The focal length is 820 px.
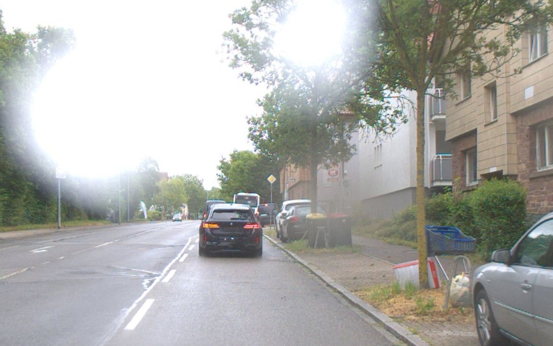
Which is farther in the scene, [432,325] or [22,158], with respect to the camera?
[22,158]

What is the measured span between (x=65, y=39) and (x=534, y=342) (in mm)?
66105

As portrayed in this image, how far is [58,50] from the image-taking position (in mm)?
68871

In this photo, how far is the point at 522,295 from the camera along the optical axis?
290 inches

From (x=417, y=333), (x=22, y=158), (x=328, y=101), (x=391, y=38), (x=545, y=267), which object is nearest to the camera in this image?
(x=545, y=267)

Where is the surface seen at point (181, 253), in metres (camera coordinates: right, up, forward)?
(-2.95, -2.37, 25.21)

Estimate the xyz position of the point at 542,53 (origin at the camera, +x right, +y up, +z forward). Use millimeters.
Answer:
(6895, 2966, 21697)

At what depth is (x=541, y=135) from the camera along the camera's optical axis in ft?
72.8

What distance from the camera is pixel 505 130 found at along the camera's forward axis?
2330 centimetres

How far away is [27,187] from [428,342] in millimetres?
50848

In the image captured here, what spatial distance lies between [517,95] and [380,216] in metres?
19.2

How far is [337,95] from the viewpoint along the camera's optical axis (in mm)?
29629

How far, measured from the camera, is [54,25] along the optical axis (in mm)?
70645

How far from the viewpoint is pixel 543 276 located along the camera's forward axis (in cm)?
688

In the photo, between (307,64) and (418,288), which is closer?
(418,288)

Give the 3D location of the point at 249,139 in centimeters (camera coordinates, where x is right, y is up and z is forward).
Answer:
(-144, 167, 4316)

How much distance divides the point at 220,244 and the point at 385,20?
39.4 feet

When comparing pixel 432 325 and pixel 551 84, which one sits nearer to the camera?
pixel 432 325

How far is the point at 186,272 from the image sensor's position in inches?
737

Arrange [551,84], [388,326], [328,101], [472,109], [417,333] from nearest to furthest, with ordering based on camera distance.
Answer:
[417,333] → [388,326] → [551,84] → [472,109] → [328,101]

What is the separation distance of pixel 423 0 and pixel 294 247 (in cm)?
1613

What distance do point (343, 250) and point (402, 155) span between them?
12.1m

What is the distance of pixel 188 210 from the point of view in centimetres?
2320
